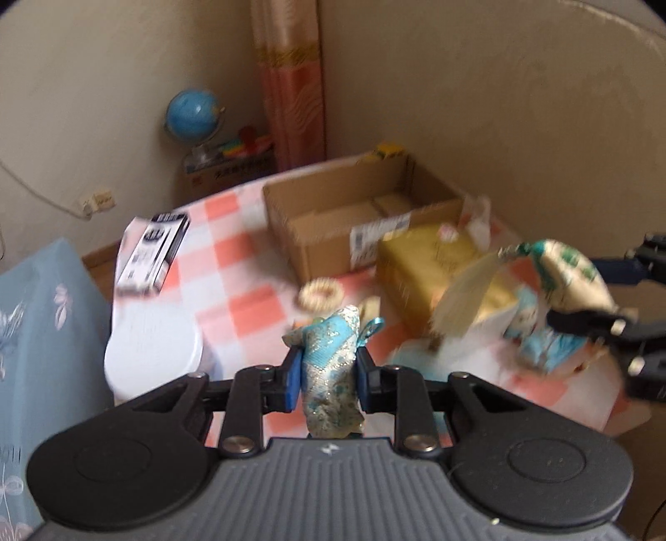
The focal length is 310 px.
Find the depth of pixel (72, 295). (Unit: millimetres) Return JSON. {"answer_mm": 611}
Which is closer to where the photo was taken from, pixel (459, 511) or pixel (237, 225)? Return JSON. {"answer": "pixel (459, 511)"}
How distant is pixel (126, 368) from pixel (532, 79) in millimetres? Return JSON. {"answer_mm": 562}
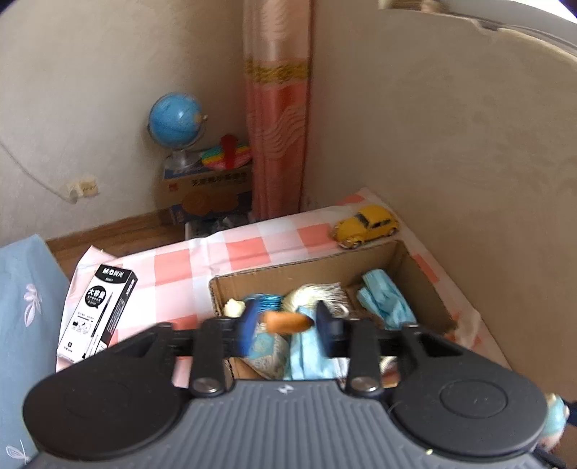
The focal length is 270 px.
Find the depth of pixel (161, 172). (Unit: millimetres) Return JSON. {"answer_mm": 1079}
Which is closer to where the photo was taken from, pixel (165, 89) or pixel (423, 283)? Return JSON. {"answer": "pixel (423, 283)"}
How distant is pixel (423, 283) from pixel (239, 307) in millimetres? Return JSON. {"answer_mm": 207}
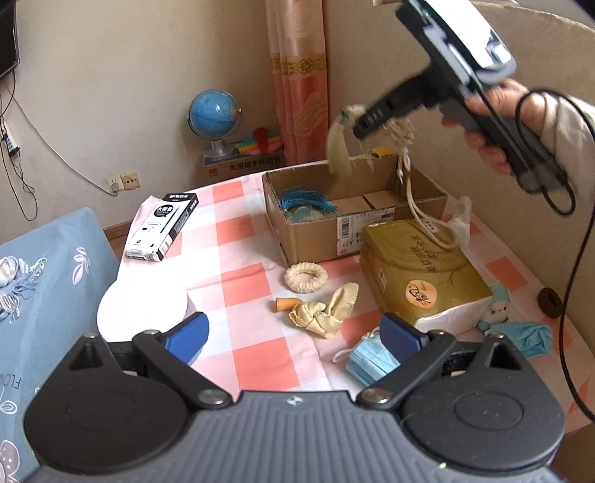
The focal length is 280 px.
Find the depth of pixel (87, 77). (Unit: millimetres) Return JSON. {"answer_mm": 782}
Which is closer to where the photo was taken from, pixel (226, 217) or pixel (457, 252)? Return JSON. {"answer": "pixel (457, 252)"}
How distant is pixel (226, 217) from pixel (457, 252) in millimetres? Return JSON. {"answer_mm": 340}
